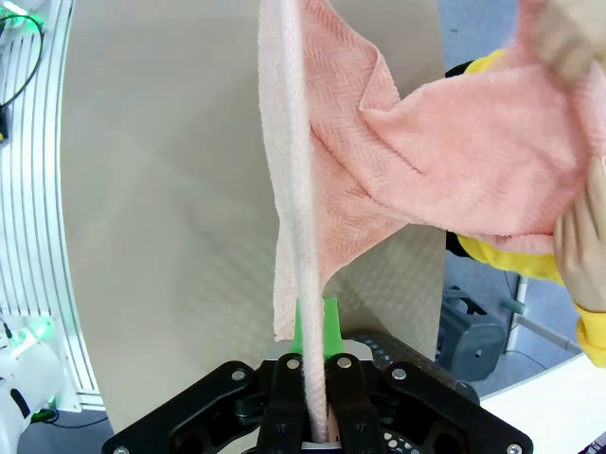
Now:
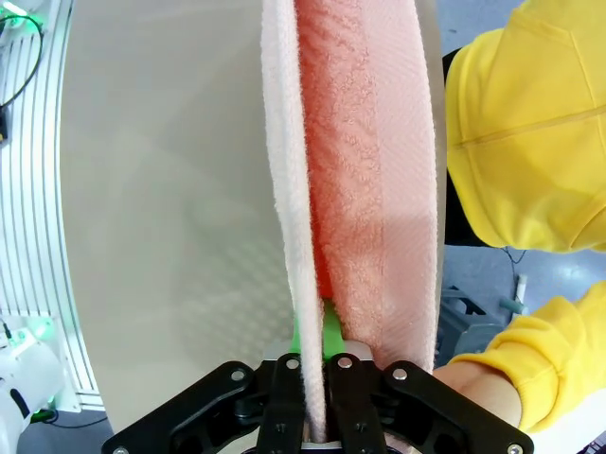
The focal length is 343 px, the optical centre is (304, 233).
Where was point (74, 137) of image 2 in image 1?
[74, 137]
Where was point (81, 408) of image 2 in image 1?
[82, 407]
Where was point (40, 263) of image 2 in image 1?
[40, 262]
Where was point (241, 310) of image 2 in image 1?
[242, 310]
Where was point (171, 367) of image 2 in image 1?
[171, 367]
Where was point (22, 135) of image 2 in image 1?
[22, 134]
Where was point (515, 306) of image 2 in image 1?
[516, 306]
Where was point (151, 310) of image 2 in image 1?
[151, 310]
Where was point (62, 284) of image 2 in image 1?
[63, 283]
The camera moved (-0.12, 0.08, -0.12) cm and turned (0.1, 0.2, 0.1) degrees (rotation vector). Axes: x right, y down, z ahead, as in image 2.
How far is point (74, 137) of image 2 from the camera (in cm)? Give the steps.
Same point in image 1: (74, 137)
Lens distortion: too large to triangulate
Depth by eye ≈ 40.4 cm
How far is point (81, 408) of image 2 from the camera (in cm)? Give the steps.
Same point in image 1: (82, 407)
Lens distortion: too large to triangulate
Depth by eye ≈ 59.4 cm
